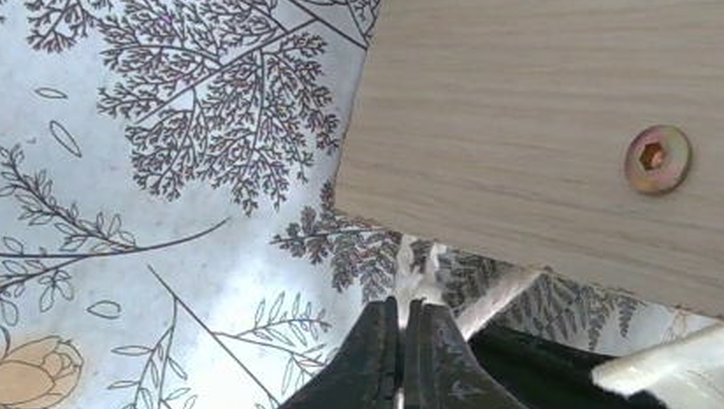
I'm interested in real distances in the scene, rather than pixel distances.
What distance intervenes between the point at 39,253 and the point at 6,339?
0.063 ft

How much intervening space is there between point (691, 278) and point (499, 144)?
5.2 cm

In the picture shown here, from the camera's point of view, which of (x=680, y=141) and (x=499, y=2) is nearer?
(x=680, y=141)

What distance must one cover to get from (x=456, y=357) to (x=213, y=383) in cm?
10.1

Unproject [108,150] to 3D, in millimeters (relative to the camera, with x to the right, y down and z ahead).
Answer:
(-55, -12, 170)

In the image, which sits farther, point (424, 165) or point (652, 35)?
point (424, 165)

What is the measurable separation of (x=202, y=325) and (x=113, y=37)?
0.230 feet

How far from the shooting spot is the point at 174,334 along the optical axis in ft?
0.60

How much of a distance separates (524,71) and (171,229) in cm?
8.9

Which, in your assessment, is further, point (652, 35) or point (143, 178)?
point (143, 178)

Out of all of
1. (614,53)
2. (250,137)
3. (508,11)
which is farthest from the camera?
(250,137)

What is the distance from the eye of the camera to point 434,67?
0.571 feet

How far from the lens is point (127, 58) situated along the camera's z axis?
0.558 feet

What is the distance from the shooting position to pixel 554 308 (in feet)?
0.84

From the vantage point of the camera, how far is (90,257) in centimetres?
17.1

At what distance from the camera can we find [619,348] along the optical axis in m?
0.28

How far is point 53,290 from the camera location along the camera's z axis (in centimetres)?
16.8

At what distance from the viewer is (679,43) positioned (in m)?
0.12

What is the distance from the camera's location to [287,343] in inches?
7.93

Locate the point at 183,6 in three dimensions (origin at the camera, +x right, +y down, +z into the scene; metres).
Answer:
(-0.040, -0.045, 0.175)

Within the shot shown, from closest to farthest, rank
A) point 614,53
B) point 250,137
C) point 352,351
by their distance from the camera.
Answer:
point 352,351
point 614,53
point 250,137

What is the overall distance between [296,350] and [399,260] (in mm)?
39

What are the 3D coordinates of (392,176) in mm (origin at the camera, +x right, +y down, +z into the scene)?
(8, -7, 179)
